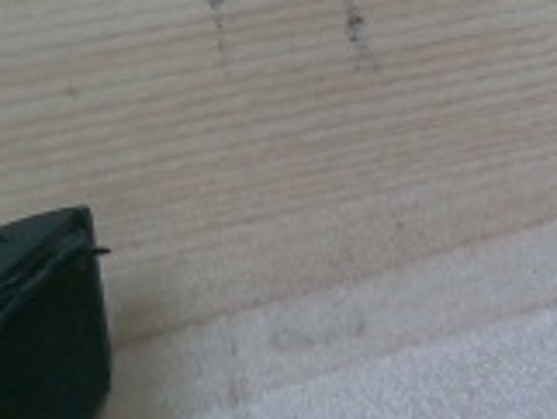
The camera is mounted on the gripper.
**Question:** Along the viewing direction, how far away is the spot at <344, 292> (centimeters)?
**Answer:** I'd say 10.1cm.

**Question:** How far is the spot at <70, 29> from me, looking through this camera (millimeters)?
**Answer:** 127mm.

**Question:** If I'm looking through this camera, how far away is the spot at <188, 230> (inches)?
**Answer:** It's roughly 4.3in from the lens.

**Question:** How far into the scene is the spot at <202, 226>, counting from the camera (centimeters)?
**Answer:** The camera is 10.9cm from the spot at <202, 226>.

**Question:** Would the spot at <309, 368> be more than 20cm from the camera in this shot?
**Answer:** nope

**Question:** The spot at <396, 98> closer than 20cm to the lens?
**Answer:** yep

